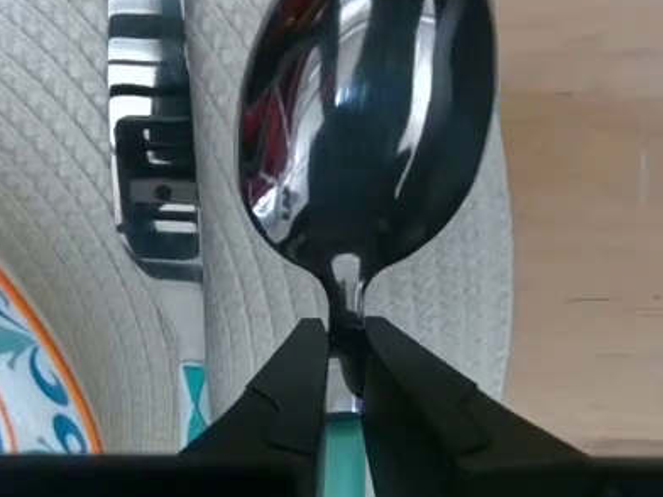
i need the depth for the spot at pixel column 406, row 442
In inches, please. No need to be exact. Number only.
3

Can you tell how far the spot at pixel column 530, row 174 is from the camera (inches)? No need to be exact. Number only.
5

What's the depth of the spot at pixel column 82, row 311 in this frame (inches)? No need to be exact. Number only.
5

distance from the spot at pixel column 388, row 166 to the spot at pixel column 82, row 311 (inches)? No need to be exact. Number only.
3

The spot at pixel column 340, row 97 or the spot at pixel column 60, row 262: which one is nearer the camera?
spot at pixel column 340, row 97

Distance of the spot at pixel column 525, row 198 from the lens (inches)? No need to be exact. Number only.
5

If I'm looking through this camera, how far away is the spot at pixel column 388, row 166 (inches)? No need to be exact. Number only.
4

